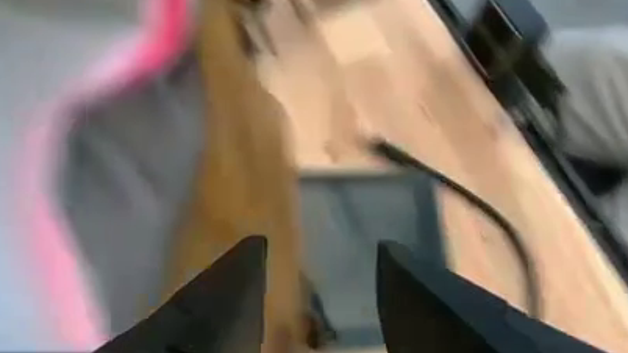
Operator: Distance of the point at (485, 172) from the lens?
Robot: Around 37.4 centimeters.
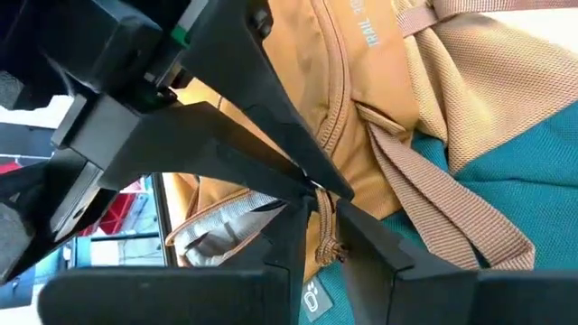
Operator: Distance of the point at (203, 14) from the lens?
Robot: Around 8.6 centimeters.
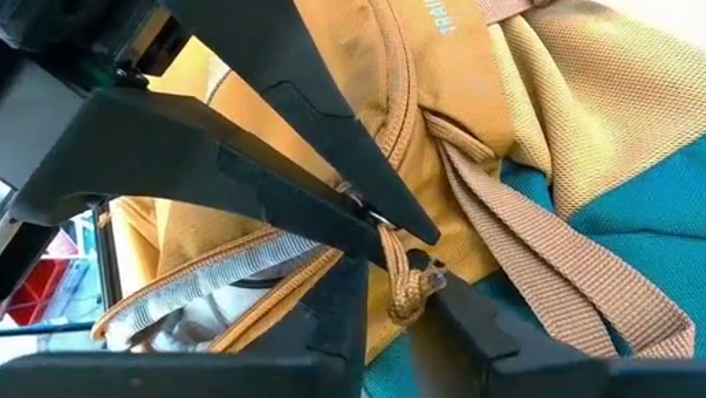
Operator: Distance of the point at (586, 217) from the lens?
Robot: Around 13.9 centimeters.
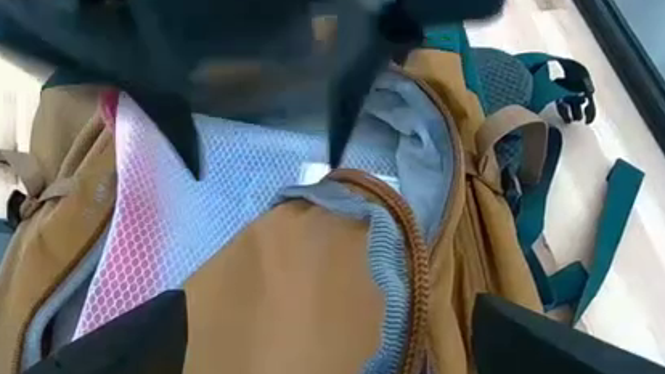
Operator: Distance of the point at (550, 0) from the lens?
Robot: Around 55.7 centimeters.
